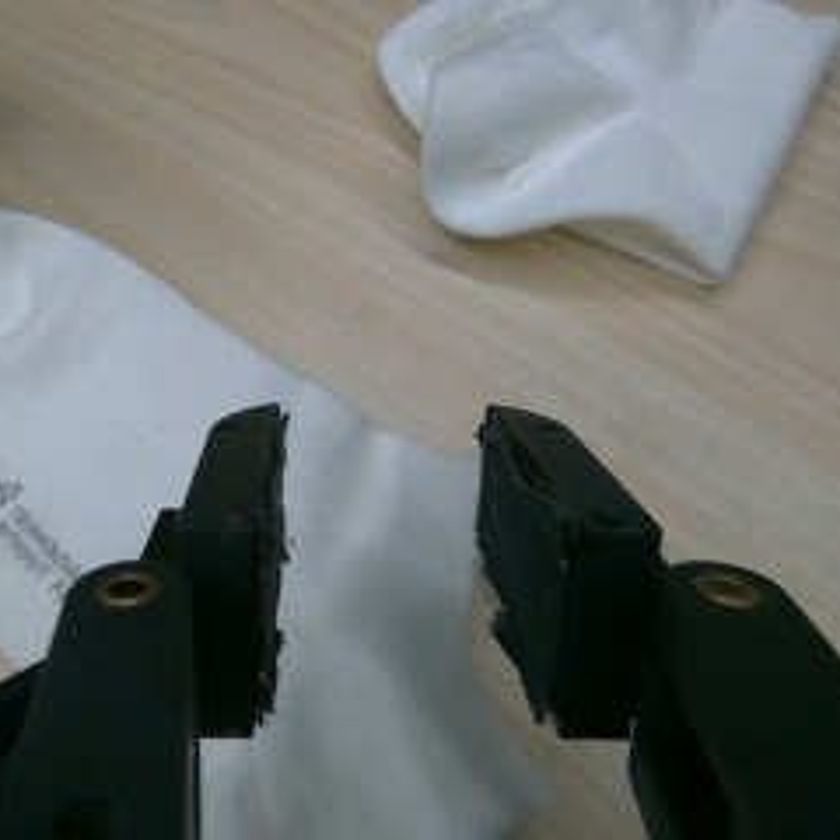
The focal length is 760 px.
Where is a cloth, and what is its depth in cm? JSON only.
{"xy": [603, 113], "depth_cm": 17.0}
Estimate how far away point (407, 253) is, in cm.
17.9
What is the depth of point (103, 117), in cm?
21.7
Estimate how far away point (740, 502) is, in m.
0.14
